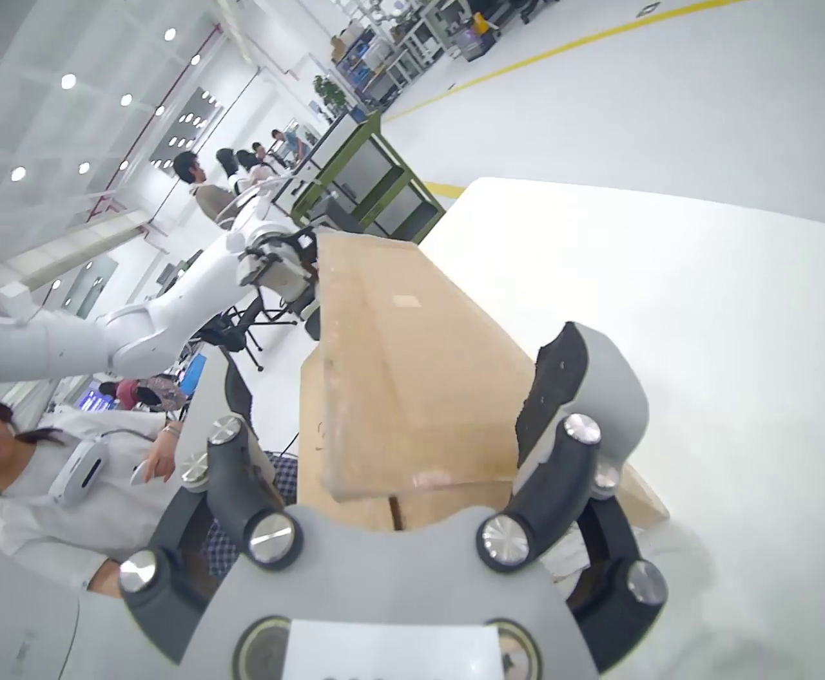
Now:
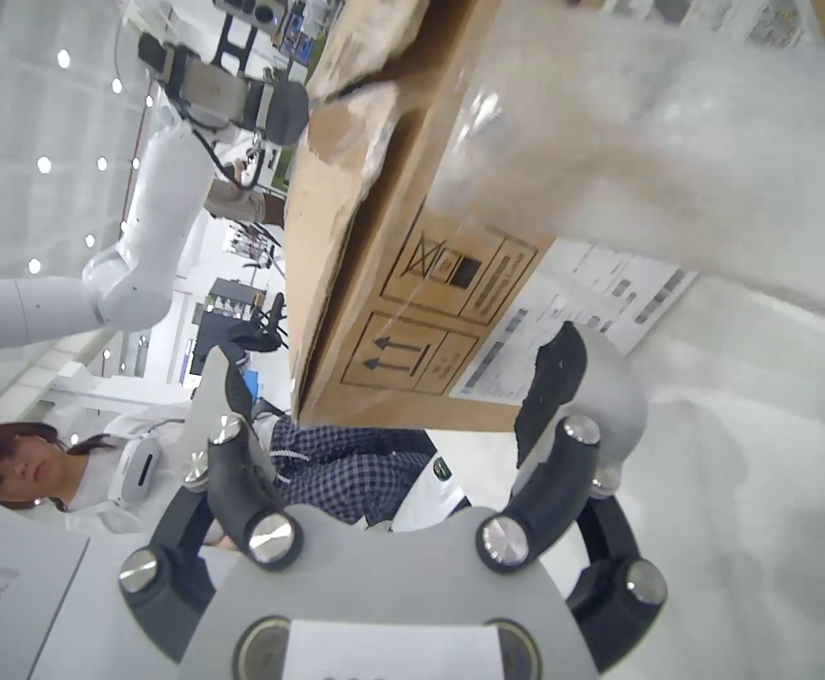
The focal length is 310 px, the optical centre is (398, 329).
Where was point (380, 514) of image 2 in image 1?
hidden
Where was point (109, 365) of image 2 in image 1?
[55, 296]
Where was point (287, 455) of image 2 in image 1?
hidden
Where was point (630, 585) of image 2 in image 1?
on the gripper
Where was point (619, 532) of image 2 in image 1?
on the gripper
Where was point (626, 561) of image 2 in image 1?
on the gripper
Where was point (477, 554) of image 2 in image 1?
on the gripper
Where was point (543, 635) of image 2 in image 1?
on the gripper
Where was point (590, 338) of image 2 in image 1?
on the gripper
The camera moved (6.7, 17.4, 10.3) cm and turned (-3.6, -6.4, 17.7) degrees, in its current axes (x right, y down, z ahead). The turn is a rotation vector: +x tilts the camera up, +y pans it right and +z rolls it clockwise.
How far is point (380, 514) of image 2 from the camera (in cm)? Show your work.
Match in image 1: hidden, so can't triangulate
Depth ~ 75.9 cm
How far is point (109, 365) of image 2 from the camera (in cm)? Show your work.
Match in image 1: (55, 296)
Lens distortion: too large to triangulate
Depth ~ 572.2 cm
